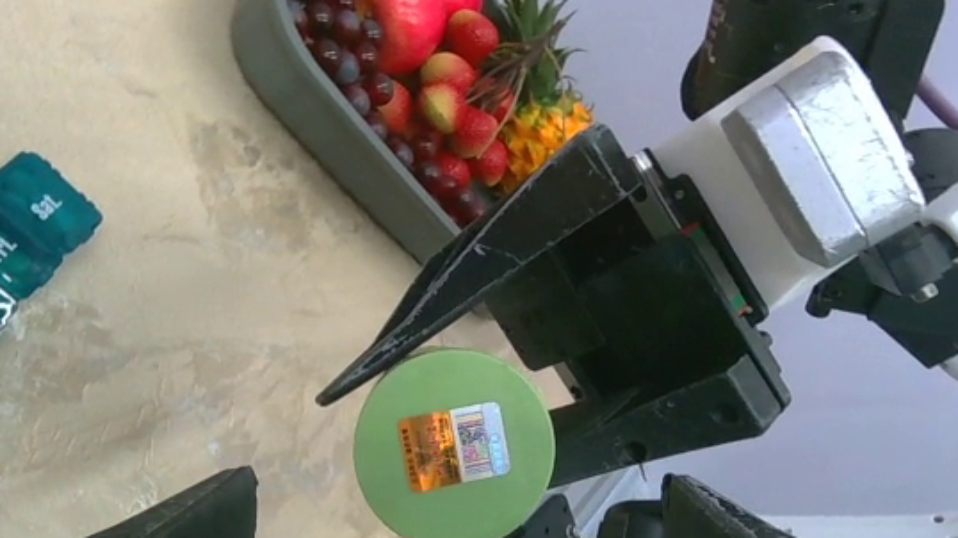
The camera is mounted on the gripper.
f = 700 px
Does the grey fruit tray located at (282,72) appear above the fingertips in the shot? Yes
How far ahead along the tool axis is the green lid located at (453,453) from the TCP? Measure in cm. 1.7 cm
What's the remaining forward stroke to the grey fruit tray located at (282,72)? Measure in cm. 31.4 cm
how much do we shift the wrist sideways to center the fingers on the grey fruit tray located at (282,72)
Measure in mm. Left: 112 mm
